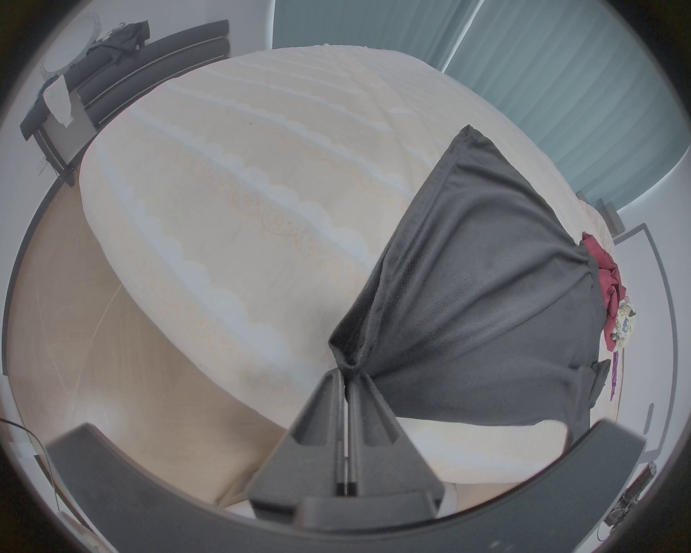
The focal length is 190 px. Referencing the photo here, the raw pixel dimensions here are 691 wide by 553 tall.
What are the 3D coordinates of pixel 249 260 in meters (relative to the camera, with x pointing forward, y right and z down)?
(0.102, -0.056, -0.009)

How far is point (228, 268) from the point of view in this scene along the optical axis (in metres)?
0.098

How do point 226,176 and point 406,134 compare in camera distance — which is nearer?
point 226,176

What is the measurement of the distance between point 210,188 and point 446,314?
0.187 metres

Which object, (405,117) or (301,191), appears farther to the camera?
(405,117)

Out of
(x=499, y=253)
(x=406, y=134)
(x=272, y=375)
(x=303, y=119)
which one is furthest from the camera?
(x=406, y=134)

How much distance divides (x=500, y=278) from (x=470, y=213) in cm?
6.4

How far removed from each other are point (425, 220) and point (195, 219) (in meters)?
0.165

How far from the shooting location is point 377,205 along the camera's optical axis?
13.7cm

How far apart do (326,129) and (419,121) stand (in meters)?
0.150

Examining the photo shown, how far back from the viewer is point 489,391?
0.338ft

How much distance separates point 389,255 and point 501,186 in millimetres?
207

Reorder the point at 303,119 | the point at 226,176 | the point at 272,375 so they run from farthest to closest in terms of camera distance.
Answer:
the point at 303,119, the point at 226,176, the point at 272,375

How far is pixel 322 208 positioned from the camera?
0.408 ft

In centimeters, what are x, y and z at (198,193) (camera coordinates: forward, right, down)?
(10.7, -10.6, -6.0)

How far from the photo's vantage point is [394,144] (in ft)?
0.568

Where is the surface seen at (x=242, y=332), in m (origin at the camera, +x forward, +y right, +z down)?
(0.091, -0.055, 0.030)

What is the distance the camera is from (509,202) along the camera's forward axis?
0.166 m

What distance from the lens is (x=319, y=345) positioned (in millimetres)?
96

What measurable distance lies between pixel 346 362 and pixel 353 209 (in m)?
0.100

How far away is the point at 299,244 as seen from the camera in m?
0.112

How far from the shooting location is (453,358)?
0.105 meters

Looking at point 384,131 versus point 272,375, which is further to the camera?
point 384,131
